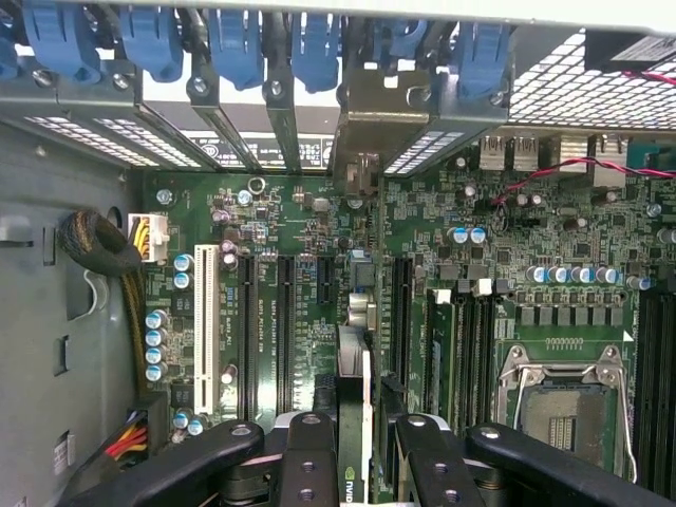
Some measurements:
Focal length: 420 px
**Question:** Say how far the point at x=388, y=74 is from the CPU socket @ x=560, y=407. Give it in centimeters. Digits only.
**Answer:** 21.3

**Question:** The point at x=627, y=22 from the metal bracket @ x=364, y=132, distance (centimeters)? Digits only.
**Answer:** 7.6

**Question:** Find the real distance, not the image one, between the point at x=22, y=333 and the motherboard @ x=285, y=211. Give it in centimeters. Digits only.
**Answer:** 12.5

